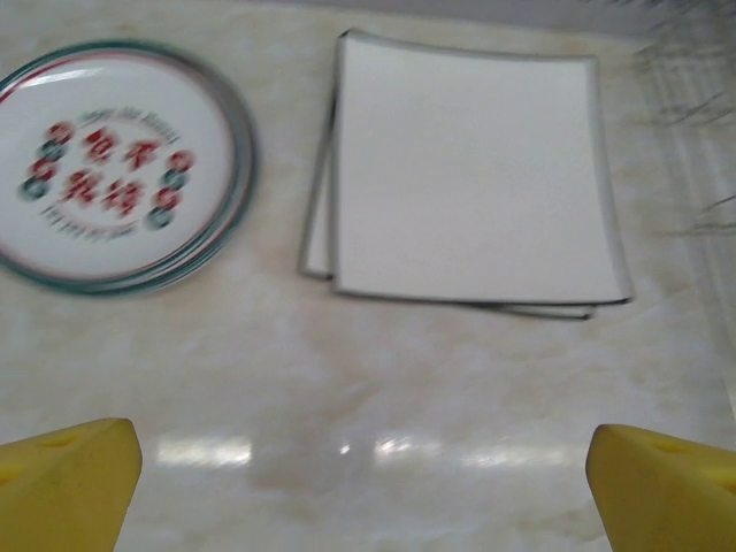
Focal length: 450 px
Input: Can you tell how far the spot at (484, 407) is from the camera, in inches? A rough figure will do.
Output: 13 inches.
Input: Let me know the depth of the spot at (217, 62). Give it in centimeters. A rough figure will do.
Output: 38 centimeters.
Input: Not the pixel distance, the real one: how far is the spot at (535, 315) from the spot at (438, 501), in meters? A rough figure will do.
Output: 0.15 meters.
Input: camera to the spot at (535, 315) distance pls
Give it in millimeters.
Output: 349 millimeters.
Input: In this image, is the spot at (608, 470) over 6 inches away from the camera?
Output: No.
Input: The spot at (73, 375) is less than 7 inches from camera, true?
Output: No.
